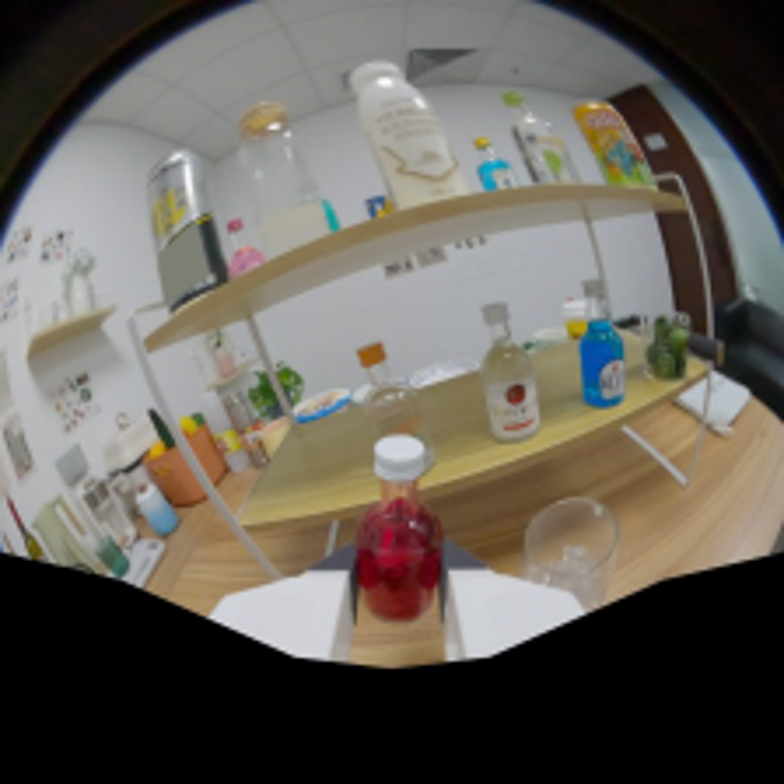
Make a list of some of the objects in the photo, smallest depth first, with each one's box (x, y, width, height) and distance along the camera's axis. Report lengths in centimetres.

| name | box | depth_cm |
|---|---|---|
| glass bottle with orange cap | [238, 102, 102, 157] | 15.8 |
| black and silver can | [147, 150, 81, 162] | 15.8 |
| clear drinking glass | [522, 497, 98, 115] | 18.2 |
| blue bottle | [581, 280, 45, 130] | 19.0 |
| white bottle | [480, 301, 59, 140] | 19.2 |
| glass bottle with orange cap | [357, 343, 77, 129] | 19.6 |
| blue bottle | [476, 136, 42, 56] | 22.6 |
| wooden two-tier shelf | [136, 186, 571, 392] | 26.7 |
| blue bottle | [136, 483, 42, 53] | 47.3 |
| orange storage box | [144, 424, 84, 84] | 57.1 |

